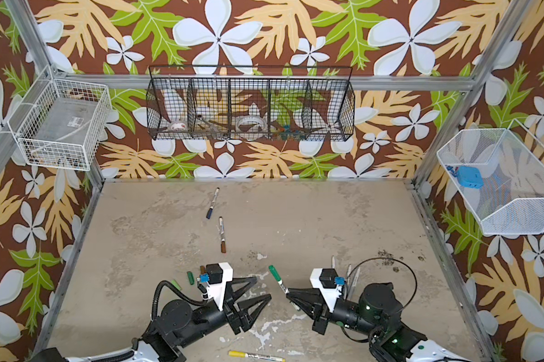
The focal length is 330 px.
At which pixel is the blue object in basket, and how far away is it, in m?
(468, 177), 0.869 m
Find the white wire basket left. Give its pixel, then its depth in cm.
(60, 122), 87.2 cm
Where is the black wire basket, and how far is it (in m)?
(191, 102), 0.976 m
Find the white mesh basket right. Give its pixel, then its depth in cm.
(514, 184), 82.1 cm
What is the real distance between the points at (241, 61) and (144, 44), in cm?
25.9
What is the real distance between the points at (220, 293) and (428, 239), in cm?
77.4
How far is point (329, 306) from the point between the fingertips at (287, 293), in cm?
10.7
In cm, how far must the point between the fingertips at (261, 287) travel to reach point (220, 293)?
11.0
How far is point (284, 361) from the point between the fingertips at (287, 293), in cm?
20.2
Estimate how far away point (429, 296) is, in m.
0.946
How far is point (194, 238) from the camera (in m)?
1.072
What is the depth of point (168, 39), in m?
0.868
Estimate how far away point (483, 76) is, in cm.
91.7
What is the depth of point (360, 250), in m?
1.048
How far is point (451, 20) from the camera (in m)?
0.833
